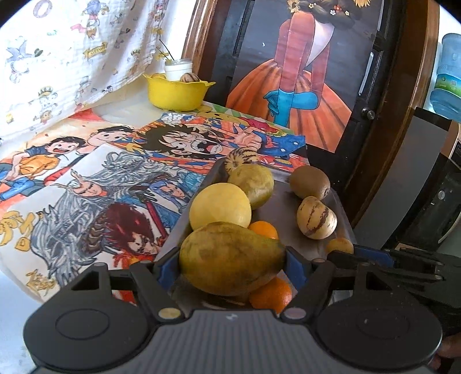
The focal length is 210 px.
For the pear seen at <224, 259>, is its width over 5 cm?
1: No
2: Yes

2

Guess how far the white jar is from the lens.
1: 108.6 cm
2: 237.4 cm
3: 49.6 cm

3

What's the depth of the tray in this frame?
1: 13.8 cm
2: 27.5 cm

2

